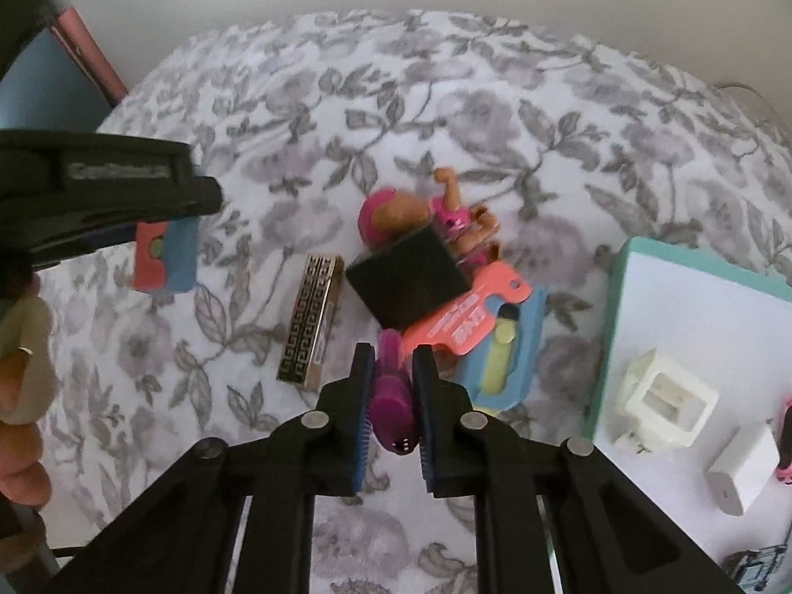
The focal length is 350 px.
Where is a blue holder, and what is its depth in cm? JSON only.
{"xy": [496, 344], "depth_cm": 16.1}
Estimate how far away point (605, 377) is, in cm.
13.1
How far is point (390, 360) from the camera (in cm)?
10.7
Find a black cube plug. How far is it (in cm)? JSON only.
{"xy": [409, 282], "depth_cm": 16.3}
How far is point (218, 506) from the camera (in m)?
0.048
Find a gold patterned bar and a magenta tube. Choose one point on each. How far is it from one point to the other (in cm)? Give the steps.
Gold patterned bar: pixel (311, 325), depth: about 18.8 cm
Magenta tube: pixel (395, 404), depth: about 8.3 cm
Offset in the image plane: about 4.4 cm
Depth offset = 18.8 - 8.3 = 10.5 cm
Distance = sqrt(offset in the image plane^2 + depth offset^2) = sqrt(4.4^2 + 10.5^2) = 11.4 cm
